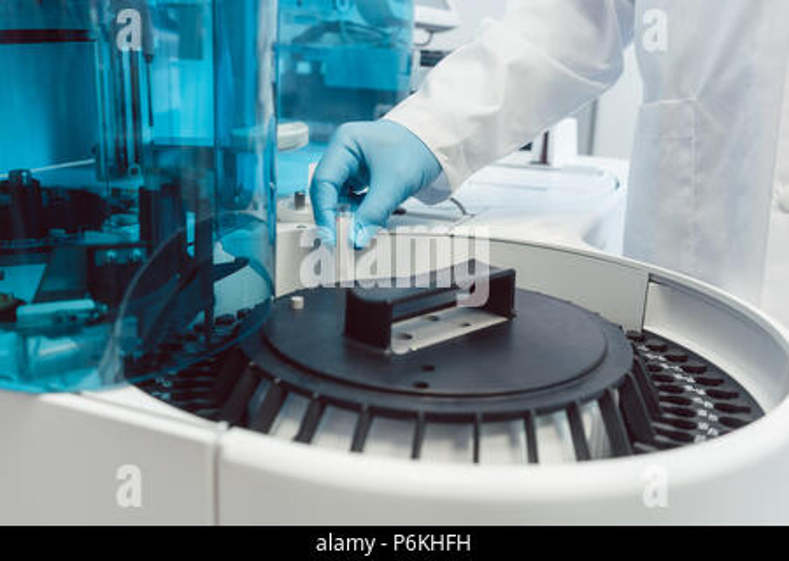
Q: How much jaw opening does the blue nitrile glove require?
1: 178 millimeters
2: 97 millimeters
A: 2
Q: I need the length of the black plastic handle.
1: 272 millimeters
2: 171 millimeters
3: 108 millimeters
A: 3
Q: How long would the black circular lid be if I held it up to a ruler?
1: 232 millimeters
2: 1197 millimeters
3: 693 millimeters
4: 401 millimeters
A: 1
